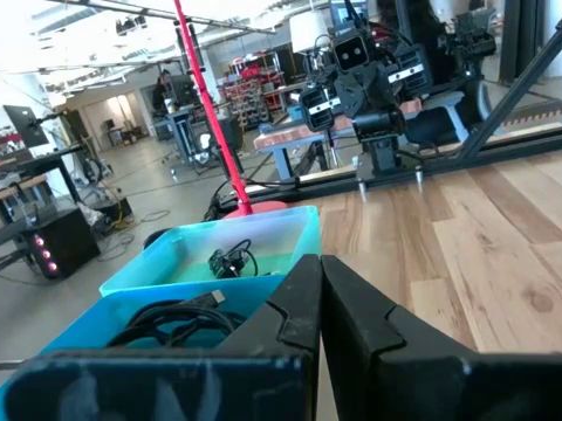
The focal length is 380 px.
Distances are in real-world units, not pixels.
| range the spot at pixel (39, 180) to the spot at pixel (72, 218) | 0.53 m |
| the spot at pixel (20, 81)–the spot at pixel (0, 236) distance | 2.45 m |
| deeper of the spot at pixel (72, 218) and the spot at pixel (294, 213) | the spot at pixel (72, 218) |
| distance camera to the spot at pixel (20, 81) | 4.72 m |
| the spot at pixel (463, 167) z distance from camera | 0.71 m |
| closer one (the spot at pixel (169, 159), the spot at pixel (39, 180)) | the spot at pixel (39, 180) |
